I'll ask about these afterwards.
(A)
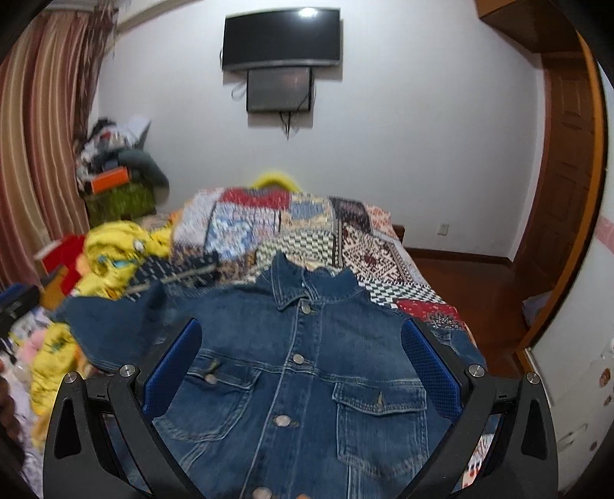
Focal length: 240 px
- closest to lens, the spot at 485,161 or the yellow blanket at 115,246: The yellow blanket at 115,246.
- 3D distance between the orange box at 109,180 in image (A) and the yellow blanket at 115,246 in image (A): 103.1 cm.
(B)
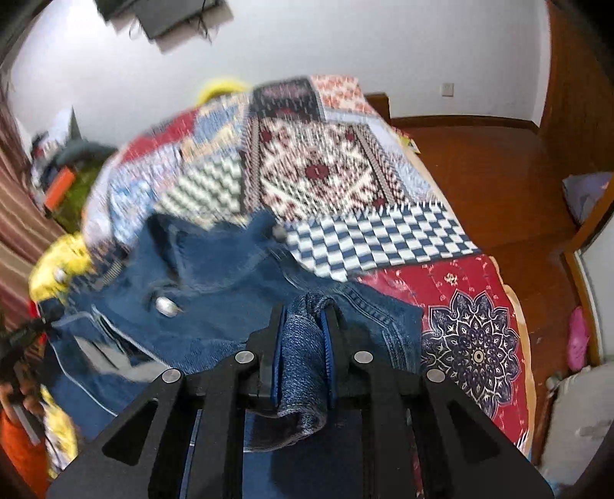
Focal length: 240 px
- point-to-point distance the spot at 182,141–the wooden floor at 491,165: 136.4 cm.
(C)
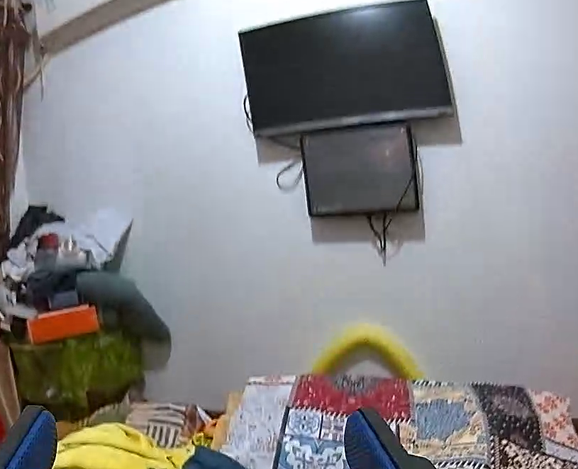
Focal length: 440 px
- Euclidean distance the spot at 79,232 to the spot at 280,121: 101.8 cm.
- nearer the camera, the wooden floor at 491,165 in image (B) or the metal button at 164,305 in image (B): The metal button.
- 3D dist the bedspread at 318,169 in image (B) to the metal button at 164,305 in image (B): 27.5 cm.
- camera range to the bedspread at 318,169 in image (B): 33.8 cm.
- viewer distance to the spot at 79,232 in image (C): 180.6 cm.
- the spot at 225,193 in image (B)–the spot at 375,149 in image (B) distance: 25.3 cm.
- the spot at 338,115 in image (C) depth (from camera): 149.9 cm.
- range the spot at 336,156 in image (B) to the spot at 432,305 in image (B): 27.0 cm.
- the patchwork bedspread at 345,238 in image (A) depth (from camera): 66.8 cm.
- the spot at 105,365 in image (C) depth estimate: 160.8 cm.
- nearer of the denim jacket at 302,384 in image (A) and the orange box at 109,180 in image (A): The denim jacket.
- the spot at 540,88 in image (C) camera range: 132.7 cm.
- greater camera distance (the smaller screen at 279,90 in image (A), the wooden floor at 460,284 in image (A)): The wooden floor.
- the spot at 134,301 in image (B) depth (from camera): 20.7 cm.
